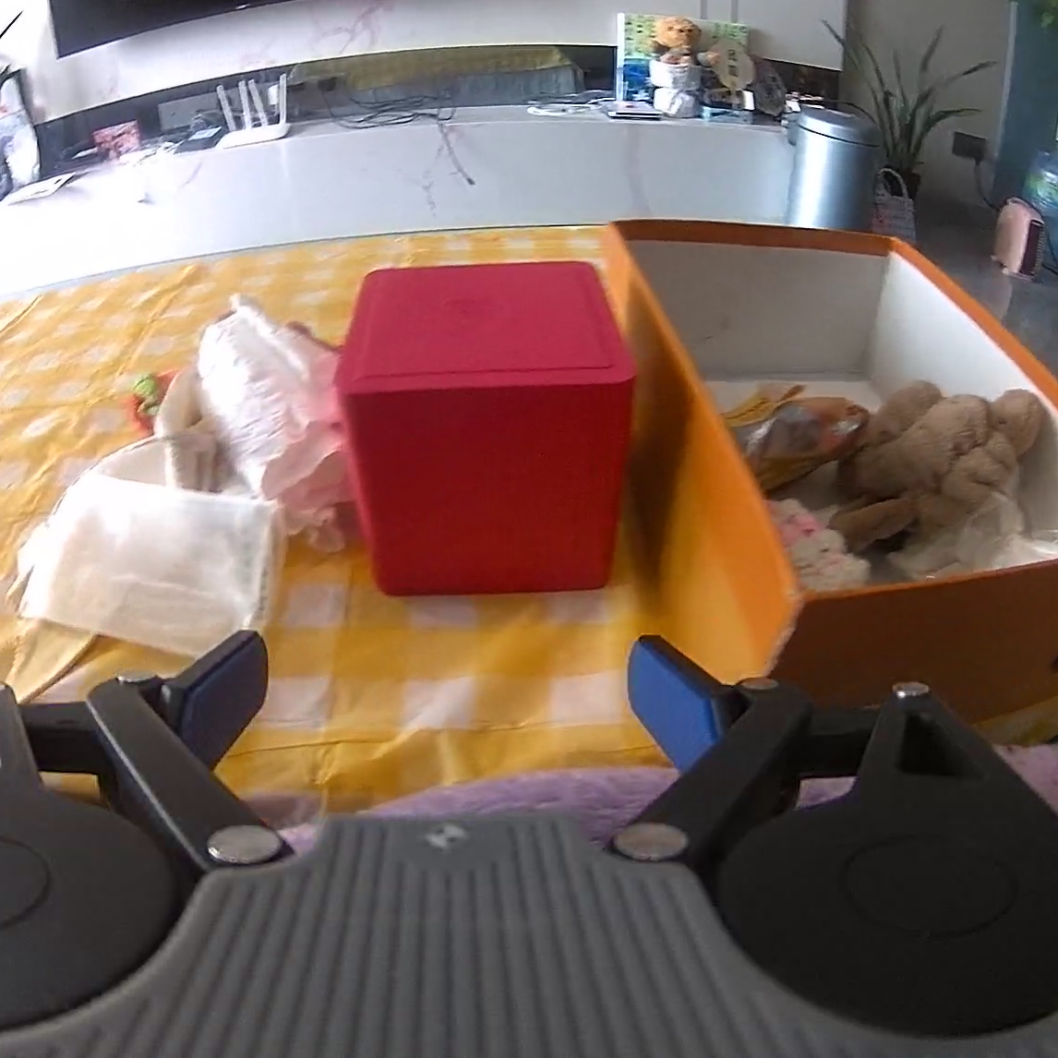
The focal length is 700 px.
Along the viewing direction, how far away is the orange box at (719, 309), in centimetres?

Around 42.5 cm

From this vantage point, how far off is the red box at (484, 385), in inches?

Around 10.1 in

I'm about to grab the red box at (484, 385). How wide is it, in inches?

Around 4.4 in

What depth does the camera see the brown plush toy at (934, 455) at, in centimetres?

Around 25.8 cm

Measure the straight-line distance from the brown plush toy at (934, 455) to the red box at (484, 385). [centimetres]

Around 20.7 cm

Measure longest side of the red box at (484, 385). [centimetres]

Around 15.9 cm

